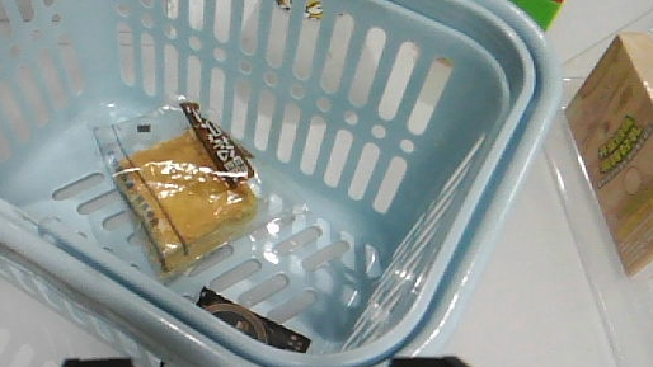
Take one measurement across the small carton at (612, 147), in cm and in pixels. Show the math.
Actual size ≈ 14.0 cm
Opposite edges: (612, 41), (612, 236)
Size in the image = 236 - 41 = 195 px
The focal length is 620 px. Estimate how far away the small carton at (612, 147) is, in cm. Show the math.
Depth = focal length × actual size / size in the image = 620 × 14.0 / 195 = 44.5 cm
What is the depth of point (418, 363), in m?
0.110
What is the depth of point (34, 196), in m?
0.437
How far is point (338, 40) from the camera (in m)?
0.346
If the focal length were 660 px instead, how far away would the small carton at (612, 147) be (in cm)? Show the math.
Depth = focal length × actual size / size in the image = 660 × 14.0 / 195 = 47.4 cm
